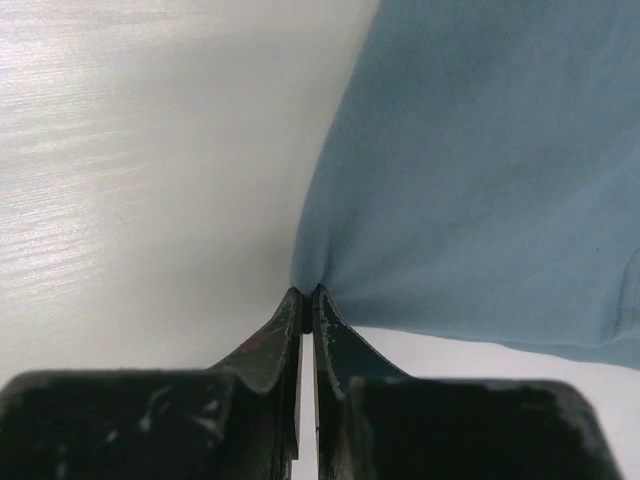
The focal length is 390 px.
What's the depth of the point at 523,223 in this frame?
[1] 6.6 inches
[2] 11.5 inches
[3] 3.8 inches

1

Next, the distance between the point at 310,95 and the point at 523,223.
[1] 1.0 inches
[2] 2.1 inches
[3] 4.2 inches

3

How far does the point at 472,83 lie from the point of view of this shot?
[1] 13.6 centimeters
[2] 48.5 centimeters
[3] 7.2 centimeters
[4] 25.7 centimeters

1

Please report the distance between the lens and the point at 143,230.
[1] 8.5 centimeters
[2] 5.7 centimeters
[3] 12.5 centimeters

3

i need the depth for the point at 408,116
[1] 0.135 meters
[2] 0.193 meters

1

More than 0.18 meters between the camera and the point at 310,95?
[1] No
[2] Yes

1

